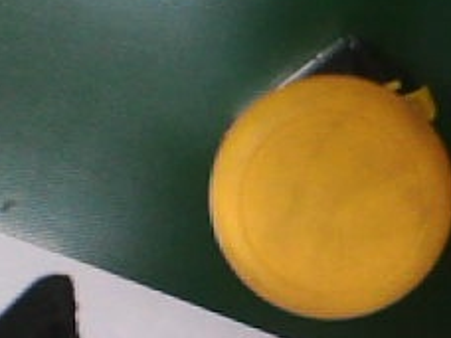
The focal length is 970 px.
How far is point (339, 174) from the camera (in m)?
0.147
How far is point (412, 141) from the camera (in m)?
0.148
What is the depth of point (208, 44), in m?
0.220
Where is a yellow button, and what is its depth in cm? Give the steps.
Pixel: (333, 178)
Edges: (332, 76), (332, 317)
Span in the image = 317 - 76 = 241 px
Actual span ≈ 3.7 cm
Depth = focal length * actual span / span in the image = 970 * 3.7 / 241 = 14.9 cm
